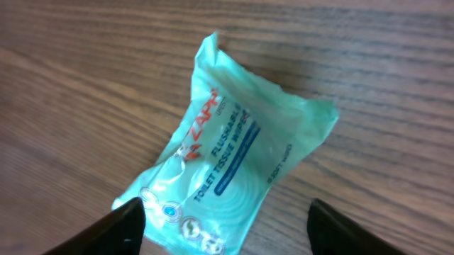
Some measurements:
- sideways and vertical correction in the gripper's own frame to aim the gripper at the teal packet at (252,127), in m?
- 0.013 metres right, then 0.025 metres up
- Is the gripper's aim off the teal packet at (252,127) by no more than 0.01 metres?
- no
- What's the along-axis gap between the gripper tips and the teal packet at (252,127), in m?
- 0.027 metres
